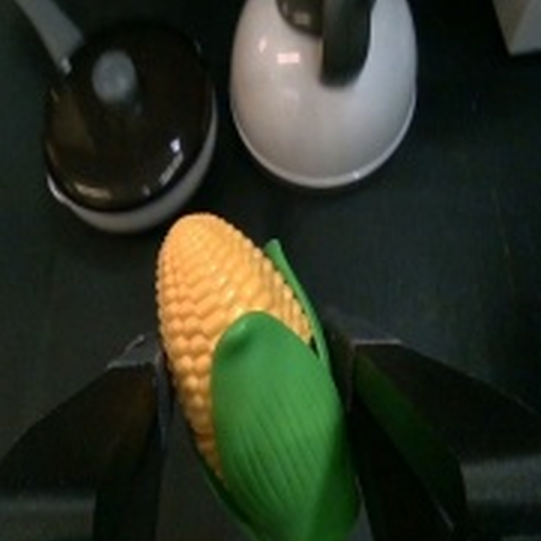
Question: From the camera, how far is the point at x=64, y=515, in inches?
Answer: About 2.7 inches.

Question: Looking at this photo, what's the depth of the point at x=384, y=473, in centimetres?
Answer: About 11.5 centimetres.

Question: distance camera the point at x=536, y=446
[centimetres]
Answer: Around 7.9 centimetres.

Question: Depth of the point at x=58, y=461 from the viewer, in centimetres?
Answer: 7.7 centimetres from the camera.

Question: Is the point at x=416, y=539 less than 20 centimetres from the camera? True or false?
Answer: True

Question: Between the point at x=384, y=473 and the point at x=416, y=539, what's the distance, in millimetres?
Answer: Close to 13 millimetres.

